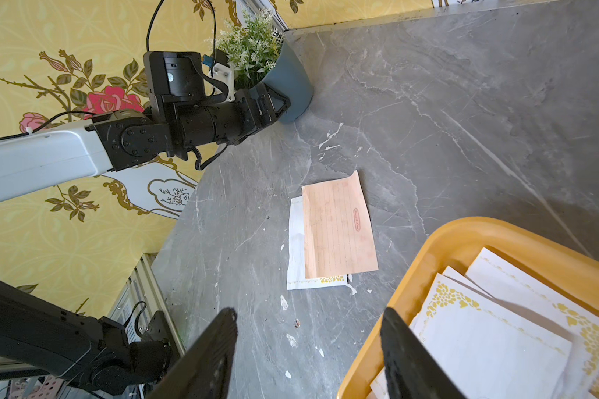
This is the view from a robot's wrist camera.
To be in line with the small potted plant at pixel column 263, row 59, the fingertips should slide 7.2 centimetres to the left.
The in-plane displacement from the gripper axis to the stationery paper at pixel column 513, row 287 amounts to 19.2 centimetres to the right and 9.6 centimetres down.
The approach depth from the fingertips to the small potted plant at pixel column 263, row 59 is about 41.9 centimetres.
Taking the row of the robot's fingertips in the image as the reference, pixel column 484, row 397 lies below it.
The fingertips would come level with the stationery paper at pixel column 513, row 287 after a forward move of 10.1 centimetres.
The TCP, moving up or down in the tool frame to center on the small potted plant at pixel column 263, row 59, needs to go 6.9 centimetres up.
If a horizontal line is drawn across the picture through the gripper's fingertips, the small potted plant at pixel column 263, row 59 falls above it.
